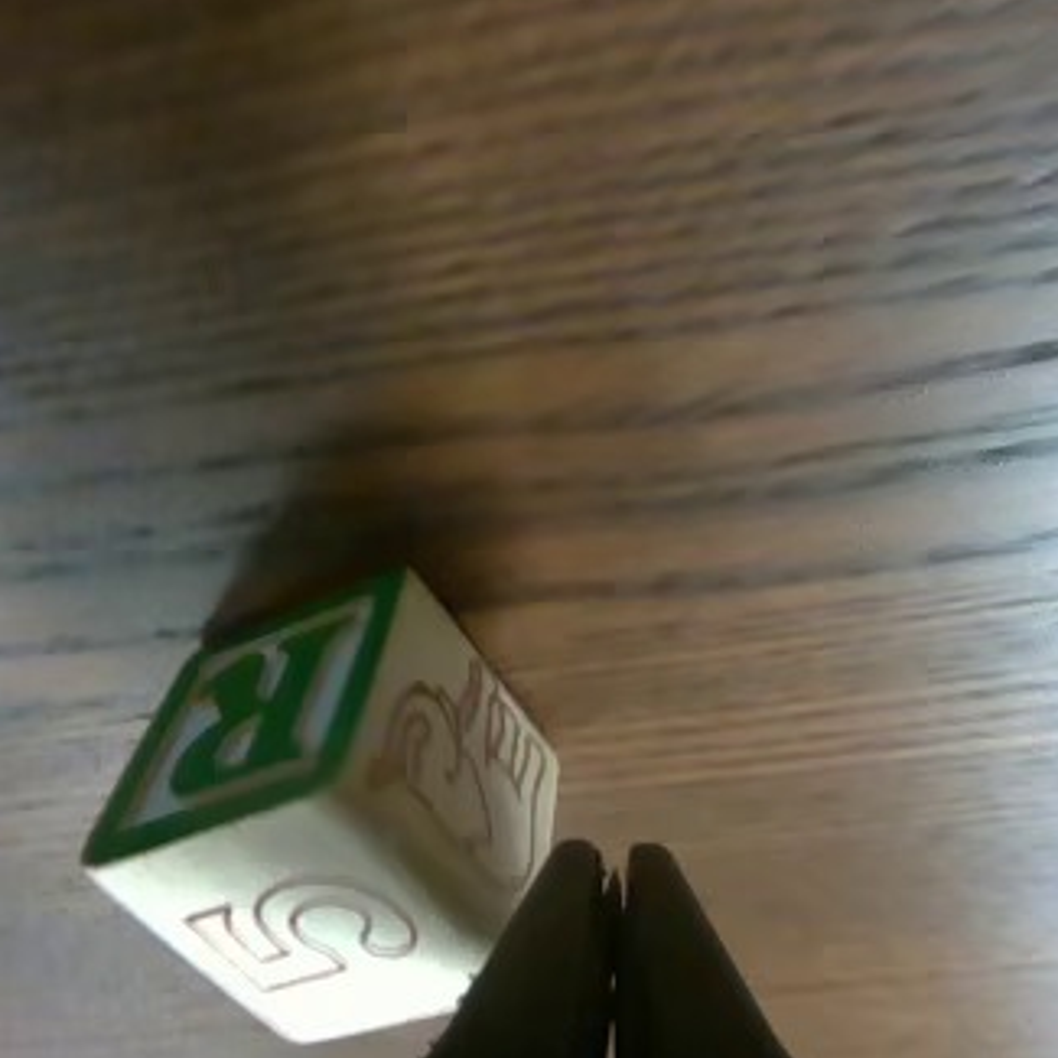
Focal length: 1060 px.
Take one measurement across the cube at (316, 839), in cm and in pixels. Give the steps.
True span: about 3.9 cm
Edges: (209, 974), (471, 646)
Span in the image = sqrt((471 - 209)^2 + (974 - 646)^2) = 420 px
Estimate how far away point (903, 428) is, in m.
0.097
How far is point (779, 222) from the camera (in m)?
0.087
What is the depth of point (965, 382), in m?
0.094
